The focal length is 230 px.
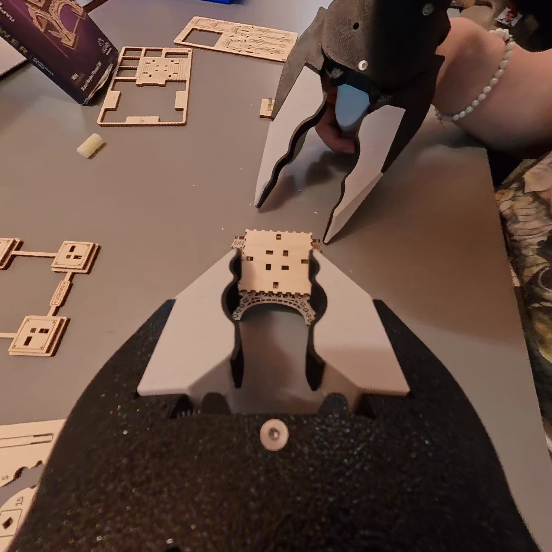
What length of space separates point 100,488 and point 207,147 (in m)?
0.27

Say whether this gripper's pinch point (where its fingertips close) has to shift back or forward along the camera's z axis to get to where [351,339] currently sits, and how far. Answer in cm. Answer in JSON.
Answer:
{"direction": "back", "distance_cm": 7.6}

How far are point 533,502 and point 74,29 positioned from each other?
0.54 meters

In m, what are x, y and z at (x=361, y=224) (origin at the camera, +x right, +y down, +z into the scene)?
(0.077, -0.047, 0.209)

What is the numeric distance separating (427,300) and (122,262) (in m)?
0.24

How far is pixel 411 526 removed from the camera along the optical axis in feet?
0.13

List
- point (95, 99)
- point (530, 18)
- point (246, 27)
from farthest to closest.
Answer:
point (530, 18), point (246, 27), point (95, 99)

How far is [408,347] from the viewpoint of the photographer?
0.07m

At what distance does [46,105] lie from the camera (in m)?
0.25

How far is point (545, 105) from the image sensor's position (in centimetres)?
22.2

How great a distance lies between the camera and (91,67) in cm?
25.7

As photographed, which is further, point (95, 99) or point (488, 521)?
point (95, 99)

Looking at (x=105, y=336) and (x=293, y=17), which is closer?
(x=105, y=336)

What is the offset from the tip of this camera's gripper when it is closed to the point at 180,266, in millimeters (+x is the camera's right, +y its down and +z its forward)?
(-75, 7, 29)

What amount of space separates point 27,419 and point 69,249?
4.39 inches

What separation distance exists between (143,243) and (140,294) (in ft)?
0.15

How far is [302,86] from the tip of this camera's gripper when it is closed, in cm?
12.3

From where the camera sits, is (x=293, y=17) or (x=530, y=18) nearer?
(x=293, y=17)

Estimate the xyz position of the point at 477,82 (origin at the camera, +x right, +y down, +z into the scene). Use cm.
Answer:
(18.5, -17.8, 21.3)

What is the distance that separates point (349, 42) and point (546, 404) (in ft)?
0.92

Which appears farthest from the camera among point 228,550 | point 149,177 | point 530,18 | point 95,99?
point 530,18

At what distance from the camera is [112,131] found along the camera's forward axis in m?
0.24

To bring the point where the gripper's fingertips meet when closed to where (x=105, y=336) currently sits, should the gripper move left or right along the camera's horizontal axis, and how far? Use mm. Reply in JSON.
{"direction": "left", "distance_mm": 114}

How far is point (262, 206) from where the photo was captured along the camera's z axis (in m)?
0.21

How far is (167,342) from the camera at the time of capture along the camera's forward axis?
0.248 ft

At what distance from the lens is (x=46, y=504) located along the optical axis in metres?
0.04

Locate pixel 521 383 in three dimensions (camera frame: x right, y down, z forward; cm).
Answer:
(16.7, 7.3, 15.7)
